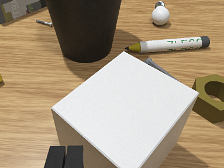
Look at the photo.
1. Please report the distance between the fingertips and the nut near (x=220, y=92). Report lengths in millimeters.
179
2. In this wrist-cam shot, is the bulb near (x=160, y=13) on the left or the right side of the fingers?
right
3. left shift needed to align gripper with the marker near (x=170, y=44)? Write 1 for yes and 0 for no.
0
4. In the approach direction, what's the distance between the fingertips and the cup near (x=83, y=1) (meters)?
0.114
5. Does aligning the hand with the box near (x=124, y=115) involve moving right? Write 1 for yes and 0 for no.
1
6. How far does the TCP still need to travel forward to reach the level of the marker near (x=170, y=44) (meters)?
0.173
